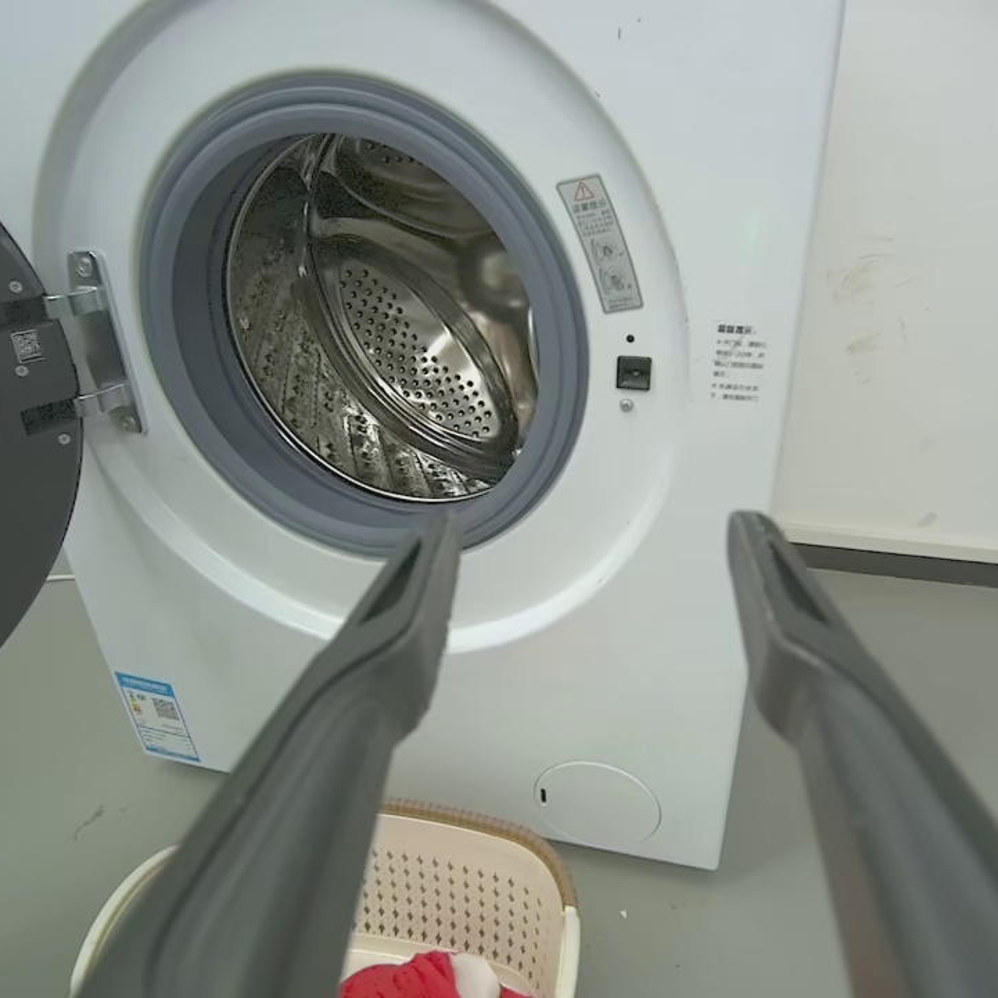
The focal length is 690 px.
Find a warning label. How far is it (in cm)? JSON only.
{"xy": [581, 191], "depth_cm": 40.8}
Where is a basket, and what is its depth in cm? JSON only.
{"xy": [465, 875], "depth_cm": 54.7}
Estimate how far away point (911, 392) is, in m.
0.972
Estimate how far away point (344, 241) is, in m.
0.845
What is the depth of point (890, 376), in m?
0.969
